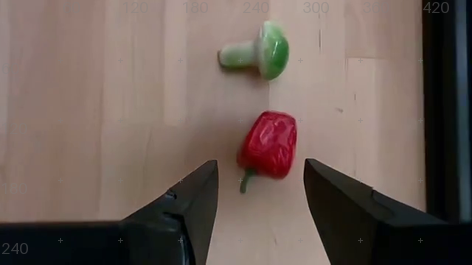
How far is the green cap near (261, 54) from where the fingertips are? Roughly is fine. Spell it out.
Two inches
